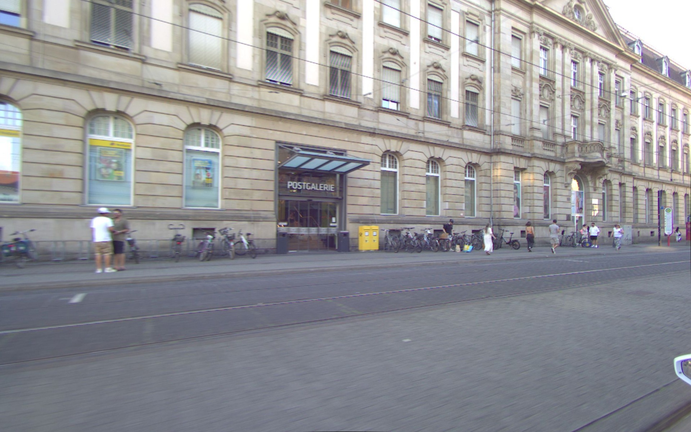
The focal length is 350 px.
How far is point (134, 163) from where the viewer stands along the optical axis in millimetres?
13906

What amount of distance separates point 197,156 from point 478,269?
12.4m

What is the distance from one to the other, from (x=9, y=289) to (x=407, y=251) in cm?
1462

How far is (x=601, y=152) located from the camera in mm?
29205

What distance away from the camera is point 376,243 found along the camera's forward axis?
18.9 metres

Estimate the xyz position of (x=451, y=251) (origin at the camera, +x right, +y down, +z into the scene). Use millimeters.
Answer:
(5351, 1626, 18298)

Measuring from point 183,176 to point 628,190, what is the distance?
3857 cm

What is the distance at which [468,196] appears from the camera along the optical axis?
24645mm

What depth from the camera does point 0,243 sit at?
1023cm

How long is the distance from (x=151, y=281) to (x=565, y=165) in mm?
28937

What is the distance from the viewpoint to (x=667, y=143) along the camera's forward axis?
4027cm

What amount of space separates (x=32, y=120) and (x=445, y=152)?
65.4 ft

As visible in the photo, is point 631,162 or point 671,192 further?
point 671,192

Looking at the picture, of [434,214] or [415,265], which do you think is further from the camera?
[434,214]

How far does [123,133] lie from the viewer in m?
14.1

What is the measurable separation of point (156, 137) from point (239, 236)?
199 inches

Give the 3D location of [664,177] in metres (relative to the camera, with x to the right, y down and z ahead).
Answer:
(35.34, -4.42, 39.64)

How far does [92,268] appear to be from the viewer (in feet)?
33.9

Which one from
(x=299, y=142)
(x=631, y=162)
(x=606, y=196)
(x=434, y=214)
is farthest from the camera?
(x=631, y=162)

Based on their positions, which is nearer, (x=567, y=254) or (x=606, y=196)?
(x=567, y=254)

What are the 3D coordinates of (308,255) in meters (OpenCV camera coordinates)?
(-1.66, 1.49, 14.87)

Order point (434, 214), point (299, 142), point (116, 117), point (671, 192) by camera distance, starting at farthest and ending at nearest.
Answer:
point (671, 192), point (434, 214), point (299, 142), point (116, 117)

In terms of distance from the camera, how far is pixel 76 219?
12733 mm
